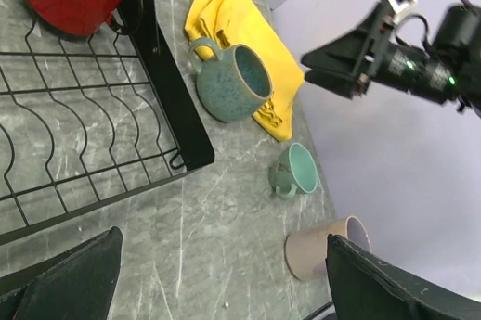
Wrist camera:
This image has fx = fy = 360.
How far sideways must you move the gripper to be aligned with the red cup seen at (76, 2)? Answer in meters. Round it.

Just about 0.15 m to the left.

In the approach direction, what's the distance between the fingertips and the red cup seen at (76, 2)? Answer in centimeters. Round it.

Still 28 cm.

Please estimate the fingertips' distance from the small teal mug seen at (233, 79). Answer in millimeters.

406 mm, roughly.

